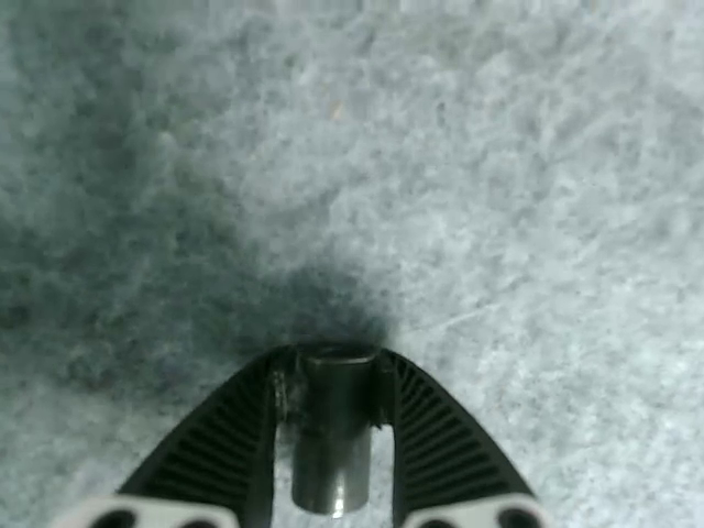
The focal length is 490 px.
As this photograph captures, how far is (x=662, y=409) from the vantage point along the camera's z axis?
0.12m

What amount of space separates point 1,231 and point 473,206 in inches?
3.98

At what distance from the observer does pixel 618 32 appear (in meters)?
0.11

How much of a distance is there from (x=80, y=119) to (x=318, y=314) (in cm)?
6.4

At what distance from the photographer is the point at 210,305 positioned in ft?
0.36

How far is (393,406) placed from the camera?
10.0 centimetres

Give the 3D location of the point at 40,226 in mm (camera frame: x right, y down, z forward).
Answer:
(-69, -8, 106)

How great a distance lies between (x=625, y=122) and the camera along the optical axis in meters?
0.11

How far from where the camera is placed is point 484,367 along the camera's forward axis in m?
0.12

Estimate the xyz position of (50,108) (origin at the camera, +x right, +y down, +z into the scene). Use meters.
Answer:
(-0.064, -0.032, 0.102)

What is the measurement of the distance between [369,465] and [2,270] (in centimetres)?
9.0

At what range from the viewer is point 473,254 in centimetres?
11.1

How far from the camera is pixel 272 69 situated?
0.10 meters

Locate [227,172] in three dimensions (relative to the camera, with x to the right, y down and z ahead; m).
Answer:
(-0.029, -0.019, 0.105)

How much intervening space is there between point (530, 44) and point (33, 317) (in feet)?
0.40

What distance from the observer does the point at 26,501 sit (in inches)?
4.55

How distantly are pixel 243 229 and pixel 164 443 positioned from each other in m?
0.04

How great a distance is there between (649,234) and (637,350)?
0.03 metres
